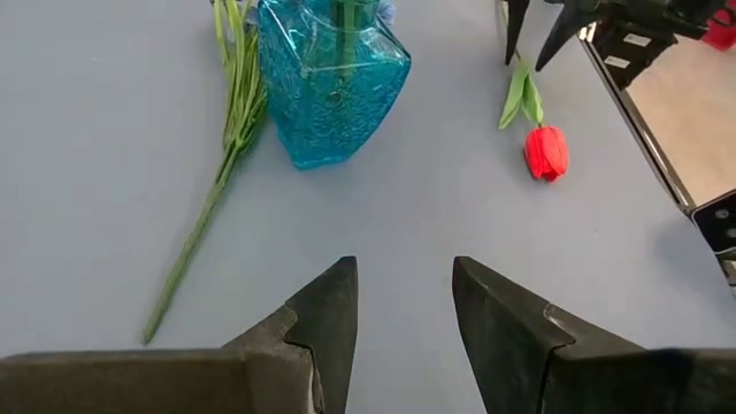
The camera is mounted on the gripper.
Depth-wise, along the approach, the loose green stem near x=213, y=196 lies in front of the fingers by 117 millimetres.
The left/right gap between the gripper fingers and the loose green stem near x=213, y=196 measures 106 millimetres to the left.
